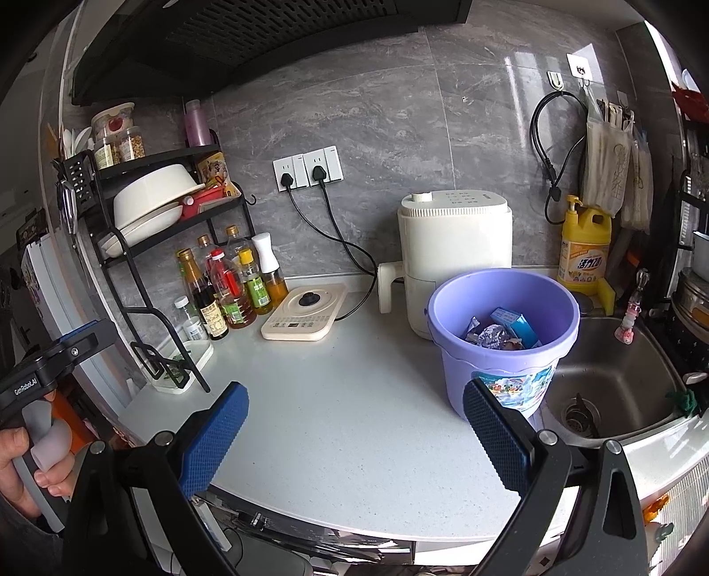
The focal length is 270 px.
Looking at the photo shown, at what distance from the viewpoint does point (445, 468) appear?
0.943ft

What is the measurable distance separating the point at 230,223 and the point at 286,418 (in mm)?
597

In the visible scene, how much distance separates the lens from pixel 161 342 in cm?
57.8

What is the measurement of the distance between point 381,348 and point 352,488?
283 mm

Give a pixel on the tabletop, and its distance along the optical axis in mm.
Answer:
[336, 398], 431 mm

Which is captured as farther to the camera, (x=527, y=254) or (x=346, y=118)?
(x=527, y=254)

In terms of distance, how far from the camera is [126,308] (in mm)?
436

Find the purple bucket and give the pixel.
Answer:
(500, 349)

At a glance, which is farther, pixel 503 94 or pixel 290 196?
pixel 290 196

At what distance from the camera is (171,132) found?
0.534m

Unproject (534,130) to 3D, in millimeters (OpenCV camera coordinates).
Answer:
(400, -385, 414)

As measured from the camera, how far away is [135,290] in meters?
0.503

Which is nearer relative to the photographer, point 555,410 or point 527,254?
point 555,410

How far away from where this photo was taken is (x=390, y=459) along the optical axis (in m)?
0.317

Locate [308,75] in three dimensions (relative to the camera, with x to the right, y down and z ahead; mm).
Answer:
(-109, -544, 469)

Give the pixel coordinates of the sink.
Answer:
(621, 380)

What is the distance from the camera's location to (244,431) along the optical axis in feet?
1.286

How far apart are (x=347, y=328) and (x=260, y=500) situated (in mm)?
398

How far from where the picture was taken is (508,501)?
0.723 feet

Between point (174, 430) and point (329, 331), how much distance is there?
1.307 ft
